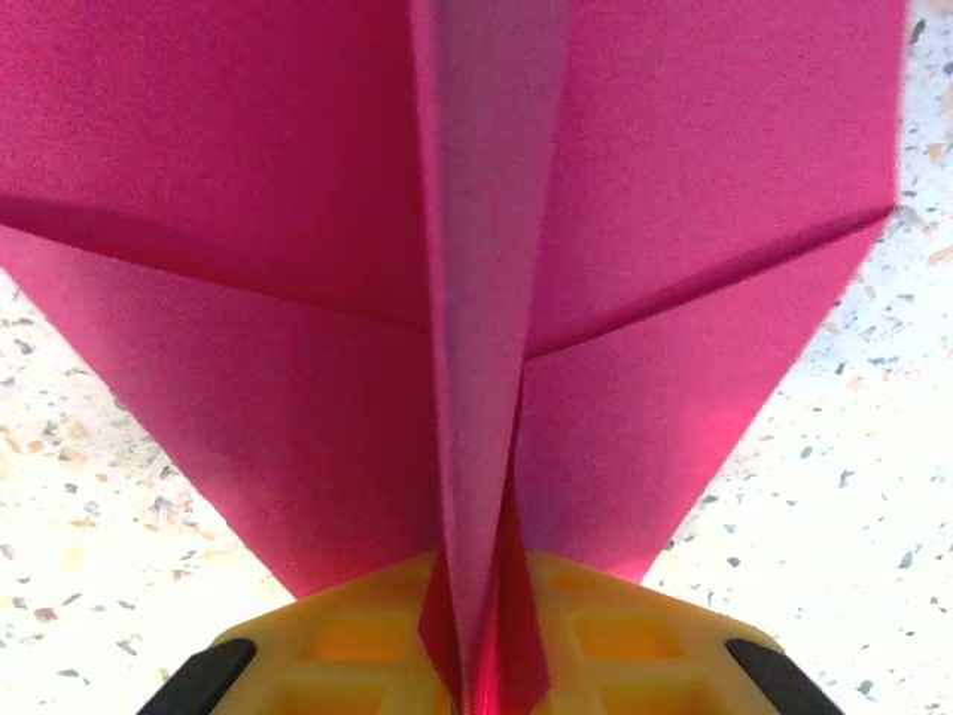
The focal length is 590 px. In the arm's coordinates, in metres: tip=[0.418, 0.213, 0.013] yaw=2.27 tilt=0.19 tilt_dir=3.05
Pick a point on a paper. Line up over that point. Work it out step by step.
Paper: at (319, 227)
Going straight down, the gripper lands at: (485, 572)
Offset right in the image ≈ -0.021 m
Offset up in the image ≈ 0.056 m
Image right, in the arm's axes = (cos(yaw), sin(yaw)) = (cos(2.27), sin(2.27)) = (-0.644, 0.765)
Image up, in the arm's axes = (-sin(yaw), cos(yaw)) = (-0.765, -0.644)
Move = offset right * image right + offset up * image up = -0.021 * (-0.644, 0.765) + 0.056 * (-0.765, -0.644) = (-0.029, -0.052) m
New position = tip + move = (0.418, 0.213) + (-0.029, -0.052) = (0.389, 0.161) m
Distance to move = sqrt((-0.029)^2 + (-0.052)^2) = 0.060 m
Already lined up (within 0.02 m)? 0.060 >= 0.02, so no
